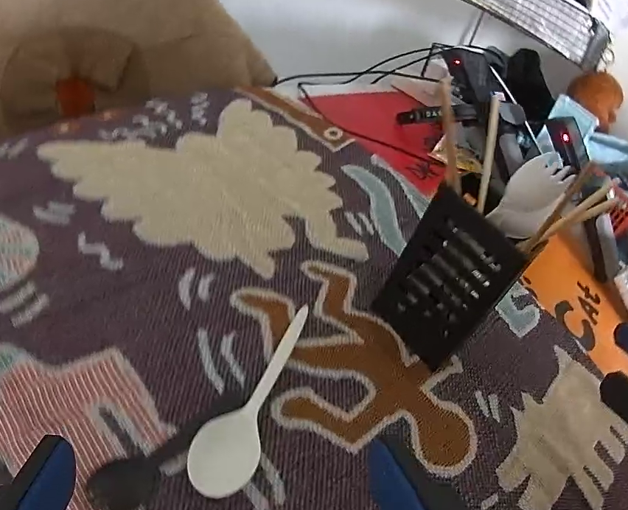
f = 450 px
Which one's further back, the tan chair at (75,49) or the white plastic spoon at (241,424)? The tan chair is further.
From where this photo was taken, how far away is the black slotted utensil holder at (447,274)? The depth is 299 millimeters.
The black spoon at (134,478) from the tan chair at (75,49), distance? Straight line: 578 millimeters.
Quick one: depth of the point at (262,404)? About 268 millimeters from the camera.
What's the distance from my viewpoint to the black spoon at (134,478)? Its depth is about 209 millimeters.
